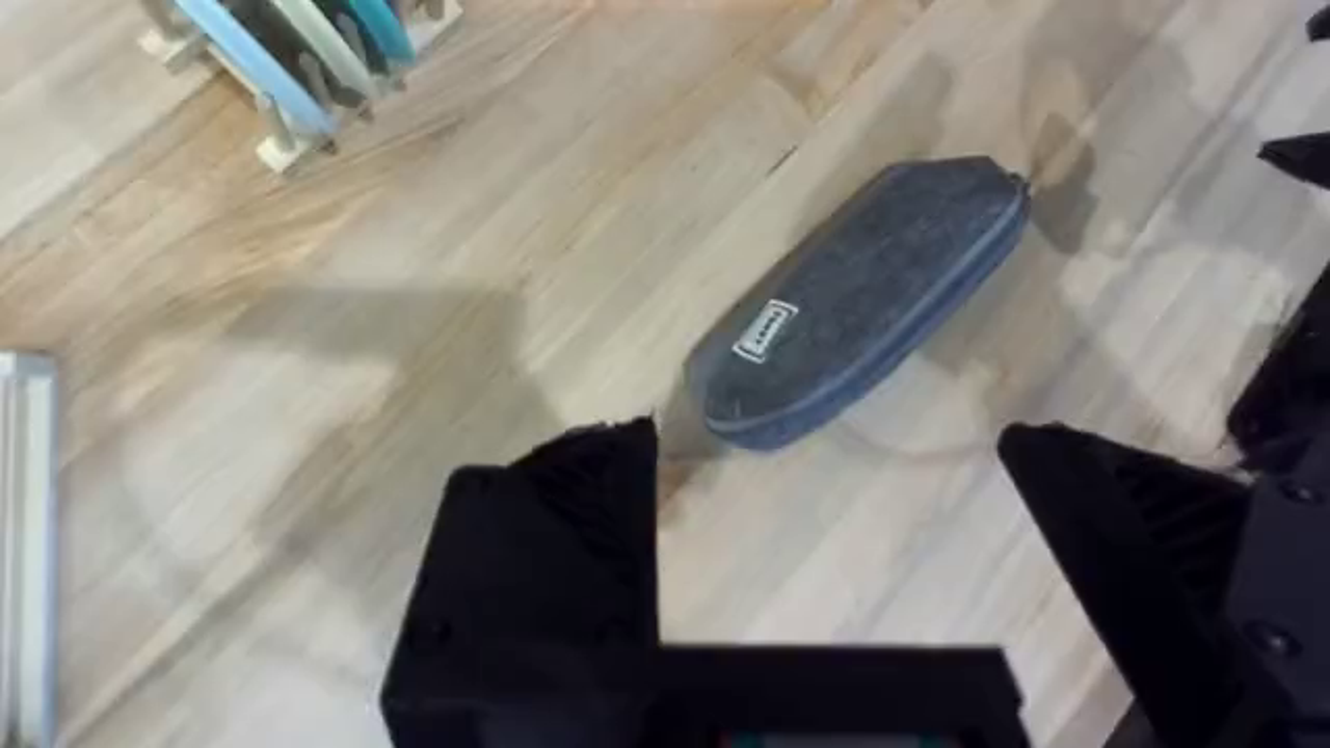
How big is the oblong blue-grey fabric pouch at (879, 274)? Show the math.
Actual size: about 22.4 cm
Edge pixels: (713, 433), (997, 164)
Size in pixels = sqrt((997 - 713)^2 + (433 - 164)^2) = 391 px
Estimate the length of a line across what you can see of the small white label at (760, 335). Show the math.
Actual size: about 3.6 cm
Edge pixels: (746, 358), (782, 302)
Size in pixels = sqrt((782 - 746)^2 + (358 - 302)^2) = 67 px
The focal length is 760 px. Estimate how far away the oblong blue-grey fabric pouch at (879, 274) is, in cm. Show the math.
Depth = focal length * actual size / size in pixels = 760 * 22.4 / 391 = 43.5 cm
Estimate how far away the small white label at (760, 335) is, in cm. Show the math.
Depth = focal length * actual size / size in pixels = 760 * 3.6 / 67 = 40.8 cm
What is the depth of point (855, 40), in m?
0.48
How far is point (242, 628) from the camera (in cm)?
36.9
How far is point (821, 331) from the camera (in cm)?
38.9
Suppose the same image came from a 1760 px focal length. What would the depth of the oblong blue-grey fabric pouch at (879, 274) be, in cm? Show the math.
Depth = focal length * actual size / size in pixels = 1760 * 22.4 / 391 = 100.8 cm
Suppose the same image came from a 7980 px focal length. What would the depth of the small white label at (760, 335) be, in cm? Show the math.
Depth = focal length * actual size / size in pixels = 7980 * 3.6 / 67 = 428.8 cm
